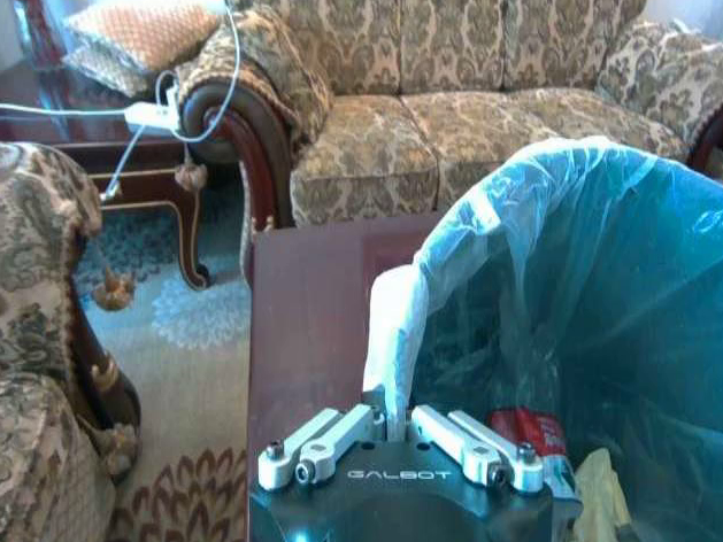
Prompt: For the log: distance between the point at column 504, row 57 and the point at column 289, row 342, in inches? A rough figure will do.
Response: 63 inches.

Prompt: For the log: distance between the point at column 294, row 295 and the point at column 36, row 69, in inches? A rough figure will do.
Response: 63 inches.

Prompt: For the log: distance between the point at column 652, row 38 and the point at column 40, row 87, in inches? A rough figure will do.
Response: 103 inches.

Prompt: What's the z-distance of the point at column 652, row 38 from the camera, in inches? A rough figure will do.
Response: 67 inches.

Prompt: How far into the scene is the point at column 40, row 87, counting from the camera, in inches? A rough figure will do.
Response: 58 inches.

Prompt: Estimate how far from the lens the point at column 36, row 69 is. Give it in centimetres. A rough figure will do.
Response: 157 centimetres.

